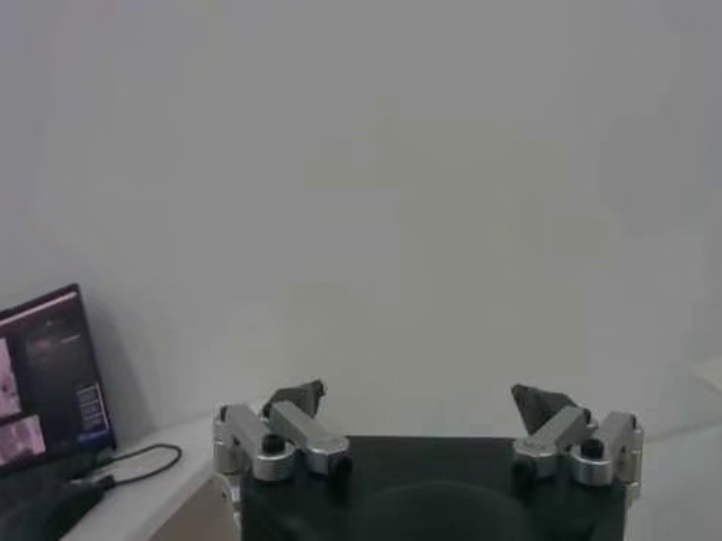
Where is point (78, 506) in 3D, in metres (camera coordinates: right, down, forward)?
(-0.288, 0.242, 0.514)

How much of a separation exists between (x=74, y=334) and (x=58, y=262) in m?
0.127

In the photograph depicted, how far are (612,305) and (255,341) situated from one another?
51.2 cm

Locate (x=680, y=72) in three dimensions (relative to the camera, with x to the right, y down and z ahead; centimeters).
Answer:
(39.0, -24.2, 56.3)

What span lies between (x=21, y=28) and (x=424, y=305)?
75.7 cm

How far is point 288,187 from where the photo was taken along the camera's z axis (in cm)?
70.9

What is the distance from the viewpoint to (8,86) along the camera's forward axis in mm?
815

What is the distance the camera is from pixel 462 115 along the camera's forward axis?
2.085 feet

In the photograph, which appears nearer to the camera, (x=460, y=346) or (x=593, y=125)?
(x=593, y=125)

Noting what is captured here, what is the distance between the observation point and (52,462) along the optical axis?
789mm

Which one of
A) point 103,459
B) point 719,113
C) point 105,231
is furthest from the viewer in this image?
point 105,231

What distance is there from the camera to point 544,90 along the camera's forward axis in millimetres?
606

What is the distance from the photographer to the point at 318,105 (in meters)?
0.686

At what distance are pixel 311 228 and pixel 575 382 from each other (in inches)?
16.74

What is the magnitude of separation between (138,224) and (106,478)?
0.376 metres

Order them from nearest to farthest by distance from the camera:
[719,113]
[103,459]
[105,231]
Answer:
[719,113] < [103,459] < [105,231]

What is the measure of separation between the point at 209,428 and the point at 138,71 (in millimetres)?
537

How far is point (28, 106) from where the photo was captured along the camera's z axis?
0.809 m

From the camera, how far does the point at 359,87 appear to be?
668 millimetres

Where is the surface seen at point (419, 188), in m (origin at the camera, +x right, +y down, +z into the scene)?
(0.082, -0.111, 0.660)

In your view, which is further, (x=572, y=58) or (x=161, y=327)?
(x=161, y=327)

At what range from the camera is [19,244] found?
0.842 m

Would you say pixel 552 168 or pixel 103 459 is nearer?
pixel 552 168
